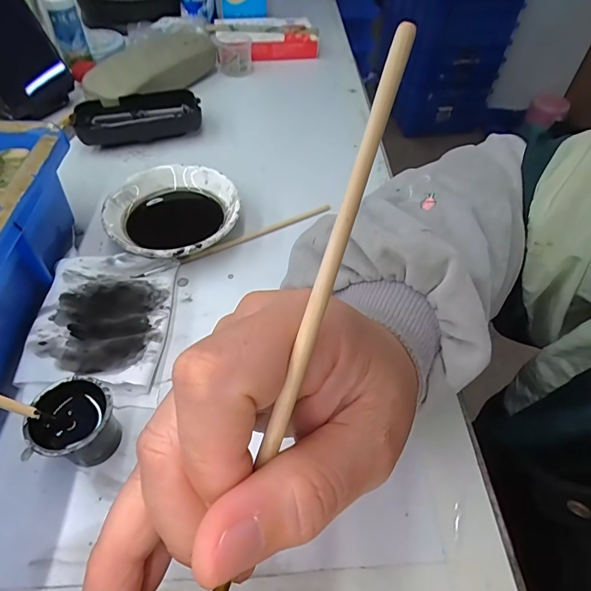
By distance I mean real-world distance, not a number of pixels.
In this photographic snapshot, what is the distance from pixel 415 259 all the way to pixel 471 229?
0.06m

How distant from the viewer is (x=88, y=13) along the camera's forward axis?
0.55 m

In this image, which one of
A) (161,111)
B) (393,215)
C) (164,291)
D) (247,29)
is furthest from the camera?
(247,29)

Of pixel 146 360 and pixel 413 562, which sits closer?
pixel 413 562

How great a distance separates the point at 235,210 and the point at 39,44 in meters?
0.28

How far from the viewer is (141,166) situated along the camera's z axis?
368mm

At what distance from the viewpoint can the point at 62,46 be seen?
441mm

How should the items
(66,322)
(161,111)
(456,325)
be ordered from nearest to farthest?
1. (456,325)
2. (66,322)
3. (161,111)

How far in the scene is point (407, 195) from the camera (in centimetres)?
24.5

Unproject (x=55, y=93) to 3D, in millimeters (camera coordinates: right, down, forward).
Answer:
(-235, -198, 406)

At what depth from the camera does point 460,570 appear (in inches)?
7.36

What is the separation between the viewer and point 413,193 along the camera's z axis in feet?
0.81

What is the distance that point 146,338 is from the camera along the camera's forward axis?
0.805 ft

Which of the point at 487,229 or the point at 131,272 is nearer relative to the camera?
the point at 487,229

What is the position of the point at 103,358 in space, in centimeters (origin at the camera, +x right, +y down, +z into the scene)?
(-11.1, 3.6, 23.9)

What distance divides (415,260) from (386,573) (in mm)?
139

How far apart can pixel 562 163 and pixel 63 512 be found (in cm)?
32.8

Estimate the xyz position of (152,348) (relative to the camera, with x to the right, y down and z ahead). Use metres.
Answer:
(-0.084, 0.031, 0.244)

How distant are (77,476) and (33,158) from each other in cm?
18.3

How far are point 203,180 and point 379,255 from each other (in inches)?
7.62

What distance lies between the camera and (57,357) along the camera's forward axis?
0.757 feet

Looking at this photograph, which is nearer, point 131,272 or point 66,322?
point 66,322

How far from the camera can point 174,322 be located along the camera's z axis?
26.4 centimetres
